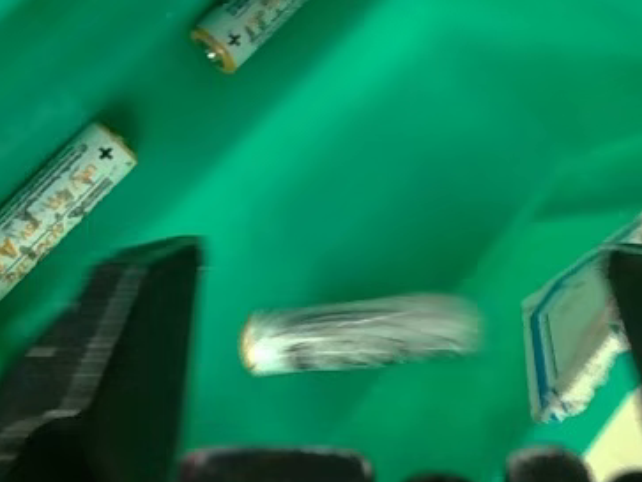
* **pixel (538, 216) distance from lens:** 207 mm
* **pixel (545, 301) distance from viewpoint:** 162 mm
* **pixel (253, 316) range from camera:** 199 mm
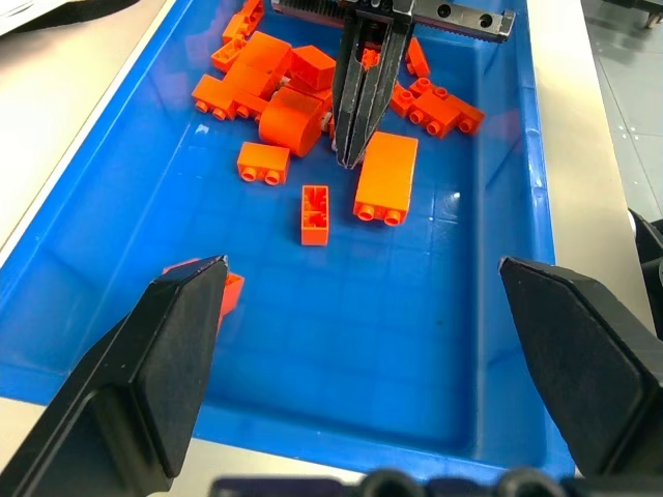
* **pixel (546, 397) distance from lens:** 82 mm
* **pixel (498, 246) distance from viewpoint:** 213 mm
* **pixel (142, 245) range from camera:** 228 mm
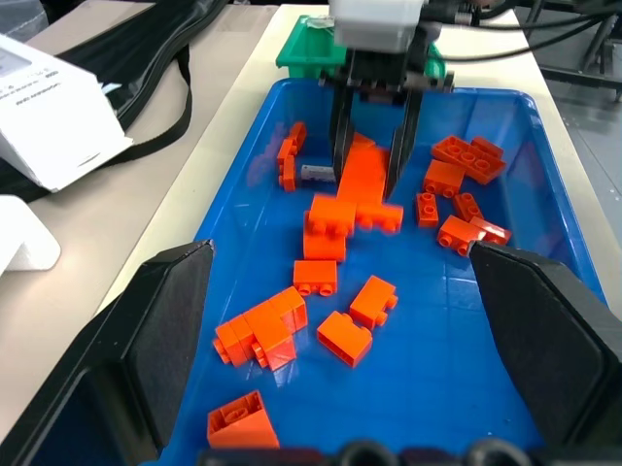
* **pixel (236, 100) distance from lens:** 452 mm
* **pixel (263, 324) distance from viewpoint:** 220 mm
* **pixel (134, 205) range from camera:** 341 mm
